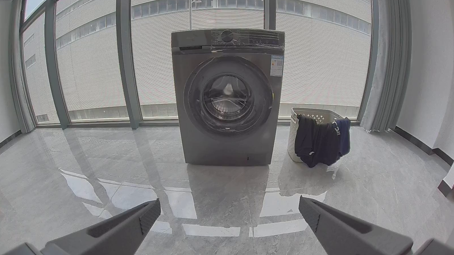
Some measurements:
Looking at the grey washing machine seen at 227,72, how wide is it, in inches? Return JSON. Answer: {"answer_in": 22.8}
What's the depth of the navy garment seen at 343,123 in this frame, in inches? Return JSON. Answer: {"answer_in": 32.2}
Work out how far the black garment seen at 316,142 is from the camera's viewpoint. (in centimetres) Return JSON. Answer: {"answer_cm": 87.1}
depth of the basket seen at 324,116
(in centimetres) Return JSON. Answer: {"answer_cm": 107.1}
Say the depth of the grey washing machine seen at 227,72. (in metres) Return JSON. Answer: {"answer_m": 0.740}
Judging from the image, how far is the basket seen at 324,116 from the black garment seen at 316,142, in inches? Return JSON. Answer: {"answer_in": 13.6}
